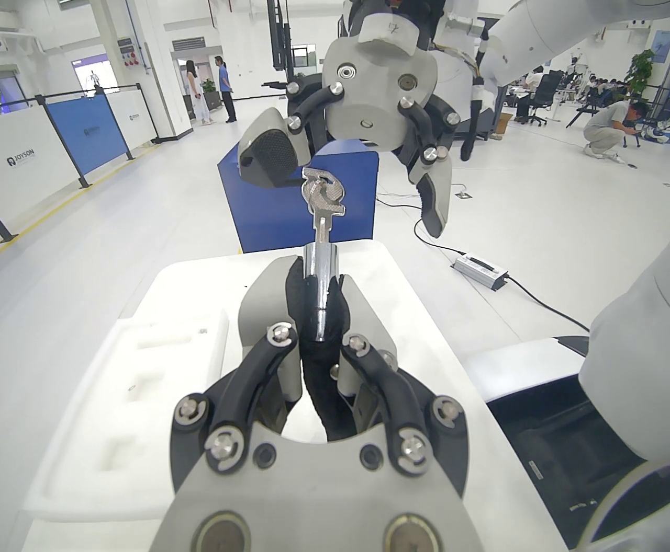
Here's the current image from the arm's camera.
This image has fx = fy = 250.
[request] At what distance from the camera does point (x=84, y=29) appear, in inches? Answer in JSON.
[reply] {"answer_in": 148.7}
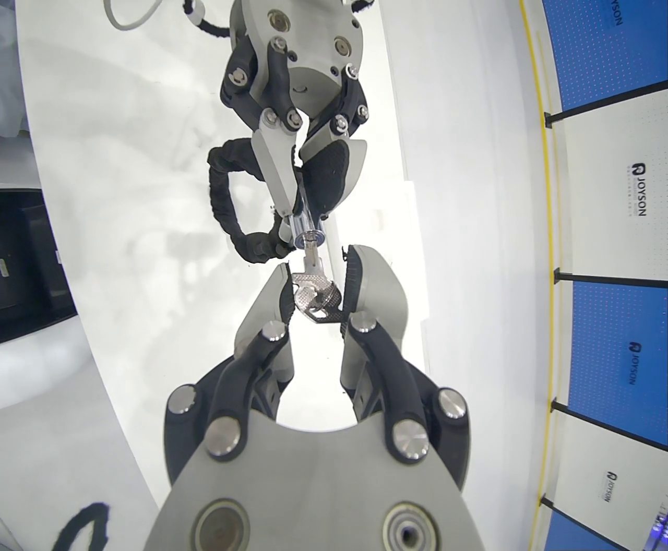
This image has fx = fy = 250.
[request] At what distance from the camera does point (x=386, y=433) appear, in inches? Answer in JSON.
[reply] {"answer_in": 2.3}
